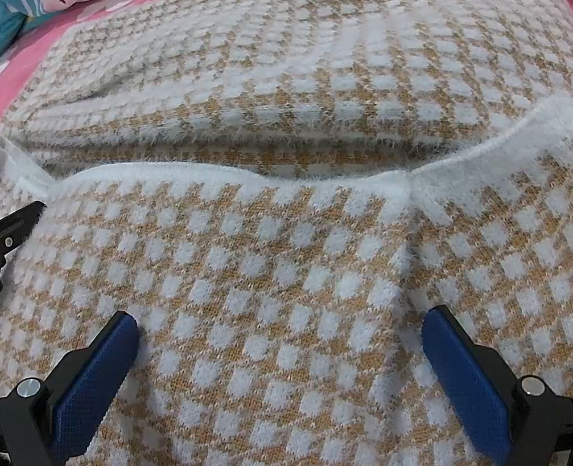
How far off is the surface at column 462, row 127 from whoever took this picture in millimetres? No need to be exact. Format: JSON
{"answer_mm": 102}
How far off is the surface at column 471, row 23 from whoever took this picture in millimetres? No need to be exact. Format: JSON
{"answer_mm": 115}
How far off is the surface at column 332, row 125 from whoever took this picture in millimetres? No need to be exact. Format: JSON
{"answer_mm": 112}
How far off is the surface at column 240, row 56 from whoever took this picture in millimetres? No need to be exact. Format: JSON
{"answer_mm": 148}
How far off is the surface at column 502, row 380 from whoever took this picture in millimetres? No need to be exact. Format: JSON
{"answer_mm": 67}
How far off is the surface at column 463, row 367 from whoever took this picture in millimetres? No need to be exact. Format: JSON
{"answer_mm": 78}
